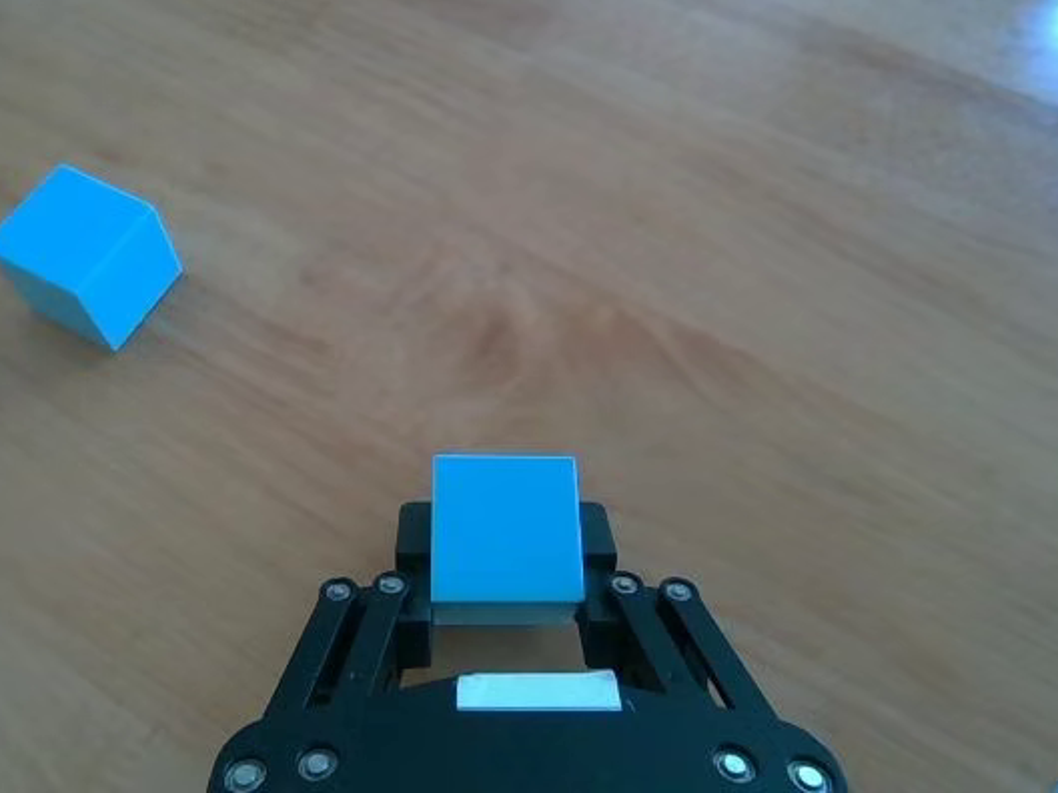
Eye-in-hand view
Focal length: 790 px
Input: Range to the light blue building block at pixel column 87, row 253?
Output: Around 19.1 centimeters
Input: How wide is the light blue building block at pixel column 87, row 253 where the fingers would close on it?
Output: Around 4.1 centimeters
